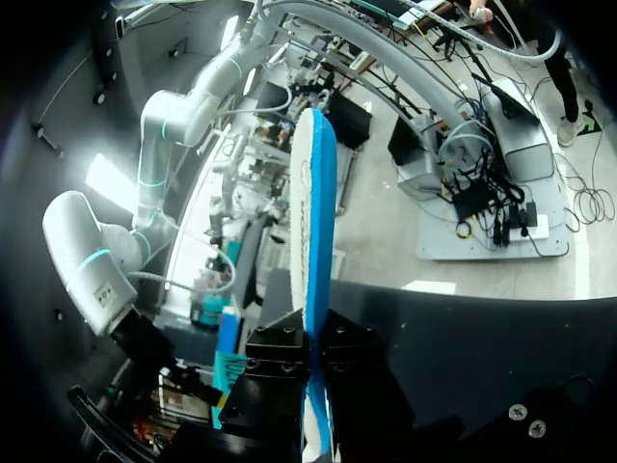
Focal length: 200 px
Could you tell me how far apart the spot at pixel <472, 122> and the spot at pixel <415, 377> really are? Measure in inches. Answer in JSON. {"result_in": 34.1}
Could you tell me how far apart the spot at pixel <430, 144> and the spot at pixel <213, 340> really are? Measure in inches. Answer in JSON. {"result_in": 87.6}
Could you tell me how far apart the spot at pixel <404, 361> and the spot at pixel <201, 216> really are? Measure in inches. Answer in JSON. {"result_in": 200.7}
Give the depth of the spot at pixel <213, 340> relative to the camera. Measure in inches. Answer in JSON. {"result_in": 62.5}
